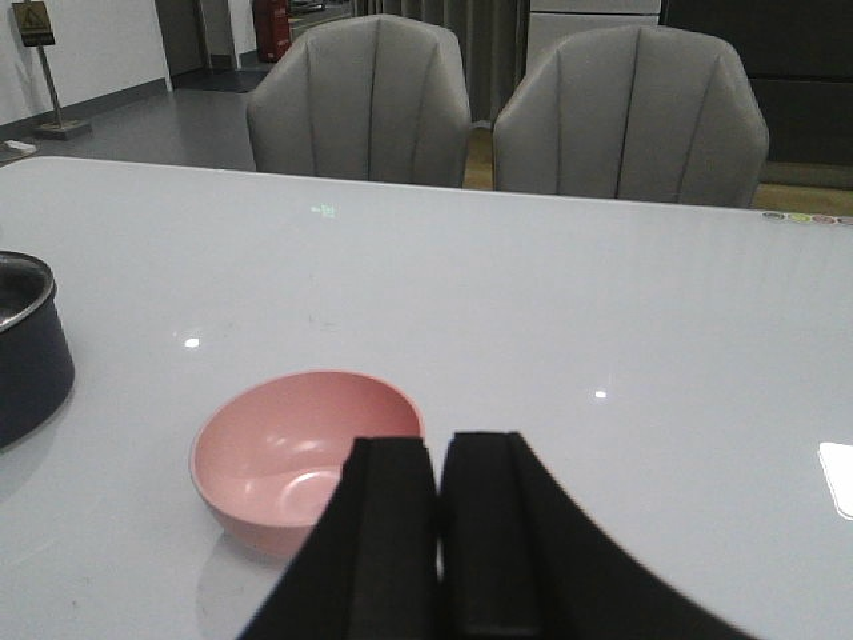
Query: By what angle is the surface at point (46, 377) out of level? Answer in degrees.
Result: 85
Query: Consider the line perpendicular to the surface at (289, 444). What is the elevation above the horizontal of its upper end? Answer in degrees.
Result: 41
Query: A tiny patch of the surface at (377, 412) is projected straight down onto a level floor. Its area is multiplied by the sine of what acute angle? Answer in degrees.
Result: 25
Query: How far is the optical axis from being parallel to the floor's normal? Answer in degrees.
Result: 59
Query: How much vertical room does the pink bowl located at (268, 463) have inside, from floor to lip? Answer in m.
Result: 0.048
